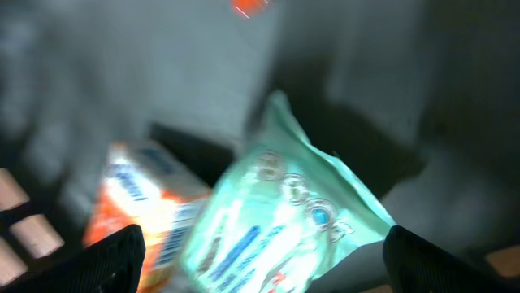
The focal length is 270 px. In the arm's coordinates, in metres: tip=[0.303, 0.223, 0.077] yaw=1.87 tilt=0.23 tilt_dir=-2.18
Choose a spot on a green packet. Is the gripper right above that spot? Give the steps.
Green packet: at (293, 212)
Spot straight below the gripper: (269, 199)
Error right in the picture ≈ 0.012 m
Error up in the picture ≈ -0.006 m
Picture right, in the arm's axes = (cos(yaw), sin(yaw)) = (cos(1.87), sin(1.87)) = (-0.295, 0.956)
Picture up, in the arm's axes = (-sin(yaw), cos(yaw)) = (-0.956, -0.295)
Move = error right × picture right + error up × picture up = 0.012 × (-0.295, 0.956) + (-0.006) × (-0.956, -0.295) = (0.002, 0.013) m
New position = tip + move = (0.303, 0.223) + (0.002, 0.013) = (0.305, 0.236) m
Distance to move = √(0.002² + 0.013²) = 0.013 m
Lined up (within 0.02 m)? 0.013 < 0.02, so yes
